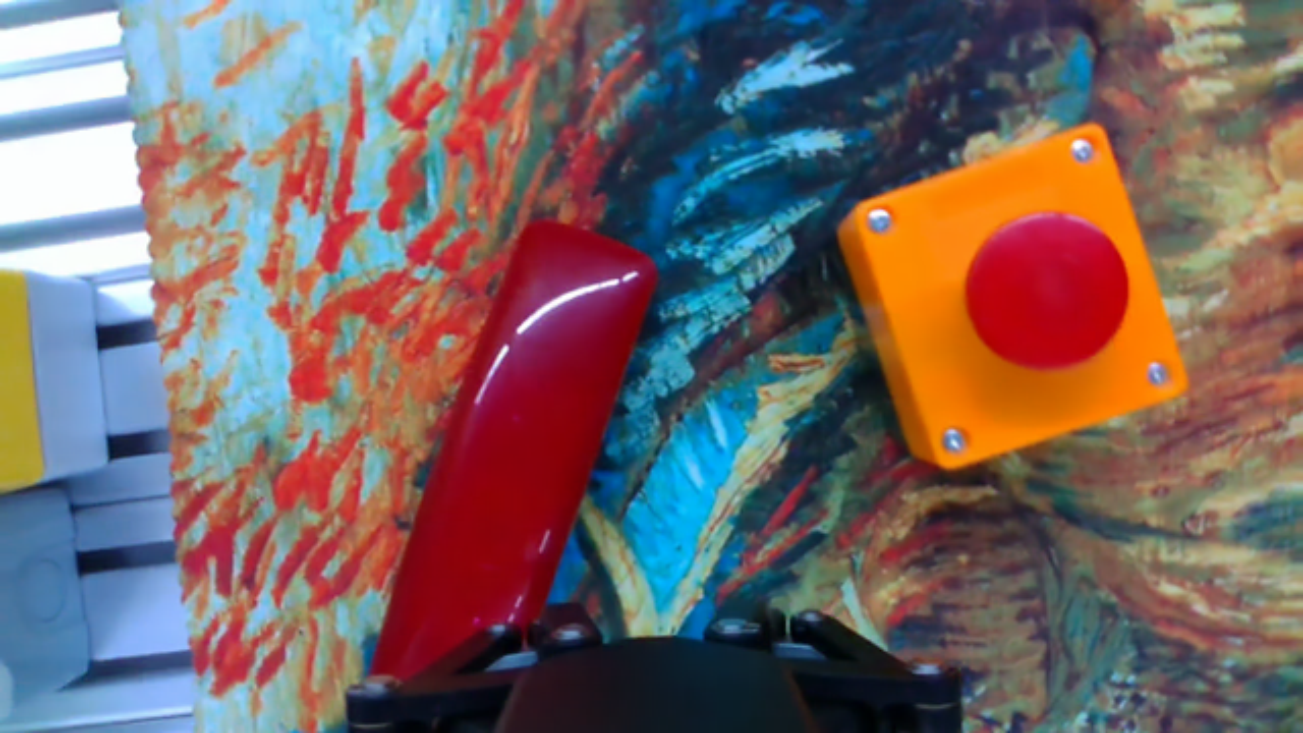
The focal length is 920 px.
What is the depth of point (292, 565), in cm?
33.0
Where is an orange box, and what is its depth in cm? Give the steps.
Location: (984, 406)
Edges: (966, 167), (1056, 433)
Size in the image = sqrt((1056 - 966)^2 + (433 - 167)^2) = 281 px
Physical size ≈ 7.8 cm
Depth = focal length * physical size / size in the image = 920 * 7.8 / 281 = 25.5 cm
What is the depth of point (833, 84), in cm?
31.9
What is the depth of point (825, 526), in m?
0.323
